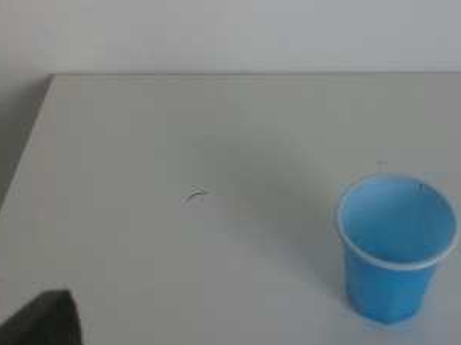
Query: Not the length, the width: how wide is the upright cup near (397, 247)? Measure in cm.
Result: 6.4 cm
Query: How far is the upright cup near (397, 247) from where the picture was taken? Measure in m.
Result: 0.459 m
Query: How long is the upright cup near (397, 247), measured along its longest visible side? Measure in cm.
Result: 9.0 cm
